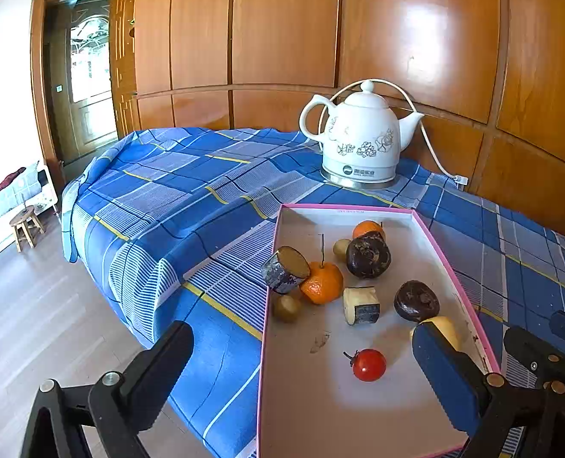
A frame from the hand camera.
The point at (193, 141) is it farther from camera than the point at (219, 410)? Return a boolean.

True

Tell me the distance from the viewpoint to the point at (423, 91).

46.9 centimetres from the camera.

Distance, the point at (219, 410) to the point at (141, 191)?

About 45.4 centimetres, straight-line.

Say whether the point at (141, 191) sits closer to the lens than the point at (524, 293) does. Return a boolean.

False

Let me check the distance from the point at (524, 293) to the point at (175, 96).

Approximately 125.3 centimetres.

